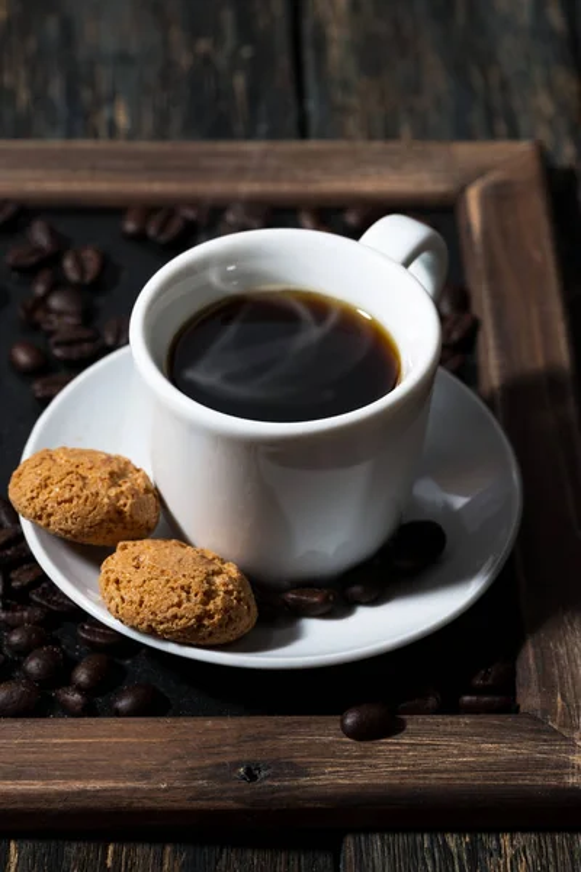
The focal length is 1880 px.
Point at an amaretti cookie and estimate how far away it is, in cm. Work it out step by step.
Pixel: (177, 592)
Edges: (102, 570), (256, 615)
Size in the image = √((256 − 102)² + (615 − 570)²) = 160 px
True size ≈ 3.6 cm
Distance from the camera = focal length × true size / size in the image = 1880 × 3.6 / 160 = 42.3 cm
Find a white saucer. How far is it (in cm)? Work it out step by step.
Pixel: (411, 606)
Edges: (23, 454), (507, 545)
Size in the image = √((507 − 23)² + (545 − 454)²) = 492 px
True size ≈ 12.0 cm
Distance from the camera = focal length × true size / size in the image = 1880 × 12.0 / 492 = 45.9 cm
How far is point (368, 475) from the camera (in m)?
0.422
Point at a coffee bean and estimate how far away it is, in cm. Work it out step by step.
Pixel: (369, 721)
Edges: (342, 723), (398, 721)
Size in the image = √((398 − 342)² + (723 − 721)²) = 56 px
True size ≈ 1.3 cm
Distance from the camera = focal length × true size / size in the image = 1880 × 1.3 / 56 = 43.6 cm
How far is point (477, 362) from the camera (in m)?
0.519
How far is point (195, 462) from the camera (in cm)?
42.1
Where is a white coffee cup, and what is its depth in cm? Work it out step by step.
Pixel: (295, 462)
Edges: (252, 573), (336, 236)
Size in the image = √((336 − 252)² + (573 − 236)²) = 347 px
True size ≈ 7.9 cm
Distance from the camera = focal length × true size / size in the image = 1880 × 7.9 / 347 = 42.8 cm
